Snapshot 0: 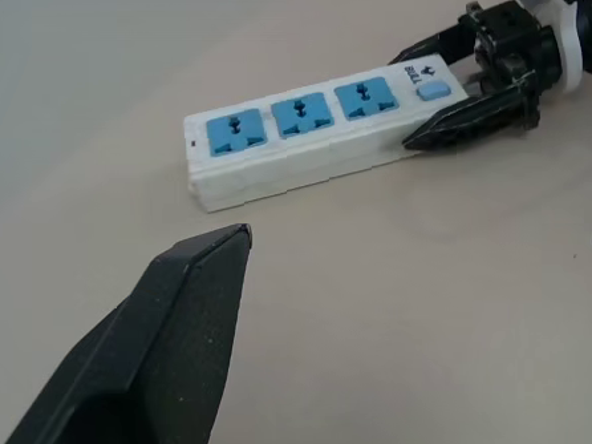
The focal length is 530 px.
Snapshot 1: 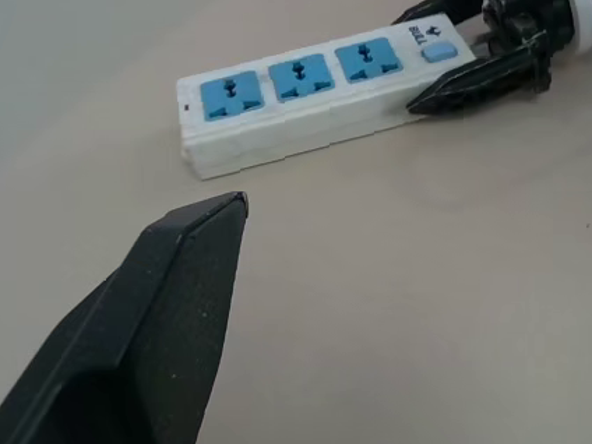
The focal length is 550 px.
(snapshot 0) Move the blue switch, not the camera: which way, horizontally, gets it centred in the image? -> left
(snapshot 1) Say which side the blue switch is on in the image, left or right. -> right
